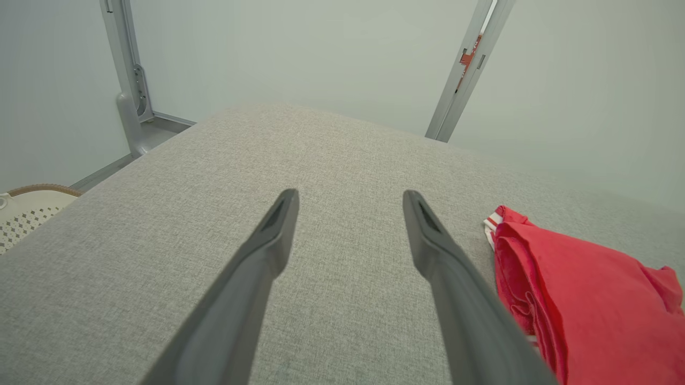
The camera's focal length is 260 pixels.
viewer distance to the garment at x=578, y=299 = 7.5 inches.
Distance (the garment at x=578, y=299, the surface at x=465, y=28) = 25.9 inches.
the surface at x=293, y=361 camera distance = 6.5 inches.
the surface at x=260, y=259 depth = 2.9 inches.
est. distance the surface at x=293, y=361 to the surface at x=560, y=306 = 7.5 inches.
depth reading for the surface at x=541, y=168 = 30.2 inches.
